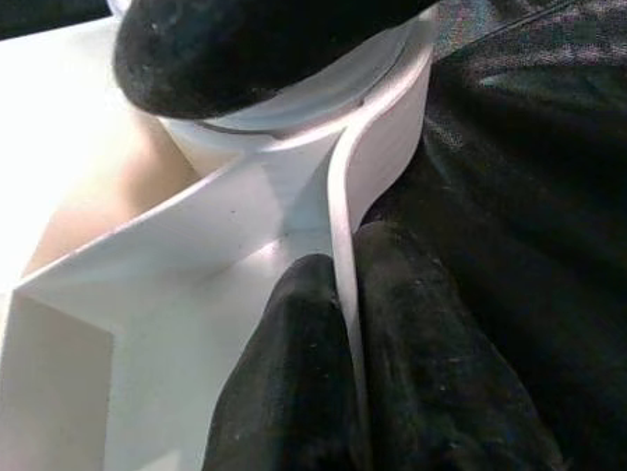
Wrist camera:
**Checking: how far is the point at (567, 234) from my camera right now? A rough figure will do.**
~0.11m.

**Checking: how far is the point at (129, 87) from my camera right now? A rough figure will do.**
~0.07m.

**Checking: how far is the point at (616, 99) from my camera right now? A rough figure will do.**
~0.12m.

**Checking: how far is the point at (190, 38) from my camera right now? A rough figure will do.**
~0.06m.

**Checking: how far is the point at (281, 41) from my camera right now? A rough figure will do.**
~0.06m.

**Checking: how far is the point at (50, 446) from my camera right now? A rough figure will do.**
~0.11m.

